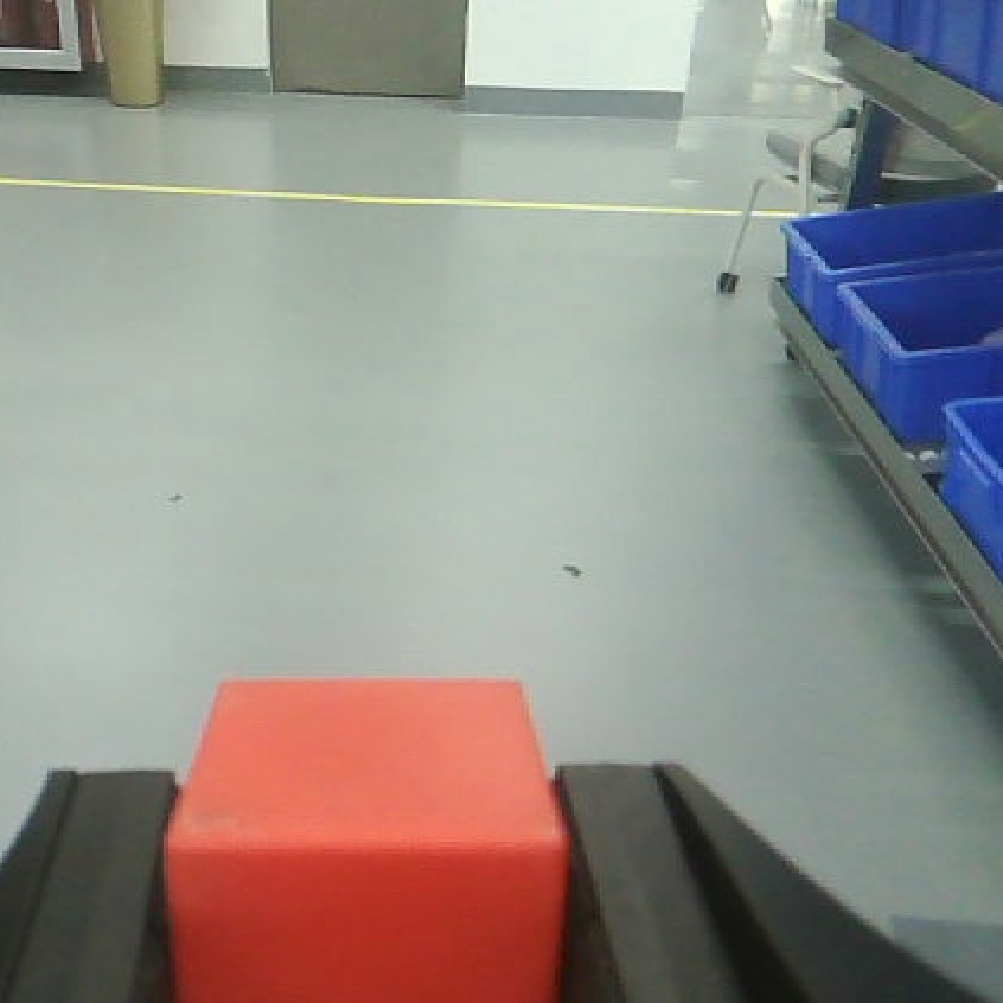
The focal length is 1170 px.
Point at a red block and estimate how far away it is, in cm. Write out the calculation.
Pixel: (371, 842)
Edges: (169, 909), (563, 909)
Apparent size = 563 - 169 = 394 px
Physical size: about 3.2 cm
Depth = focal length * physical size / apparent size = 1170 * 3.2 / 394 = 9.5 cm
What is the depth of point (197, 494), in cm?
214.3
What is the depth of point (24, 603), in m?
1.846
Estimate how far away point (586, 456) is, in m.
2.266
